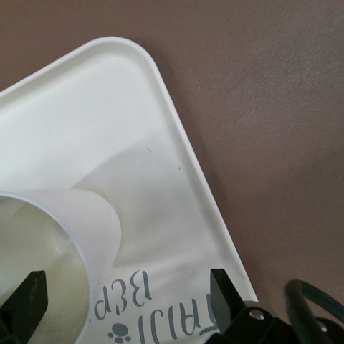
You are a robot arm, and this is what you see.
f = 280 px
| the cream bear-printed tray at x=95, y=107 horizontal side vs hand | left |
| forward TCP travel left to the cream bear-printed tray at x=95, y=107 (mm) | 33 |
